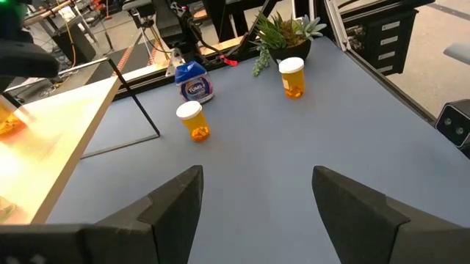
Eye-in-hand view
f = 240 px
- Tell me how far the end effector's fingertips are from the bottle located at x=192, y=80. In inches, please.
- 16.9 in
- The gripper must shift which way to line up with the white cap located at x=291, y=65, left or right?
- right
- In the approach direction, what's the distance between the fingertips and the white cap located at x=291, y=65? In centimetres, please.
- 35.8 cm
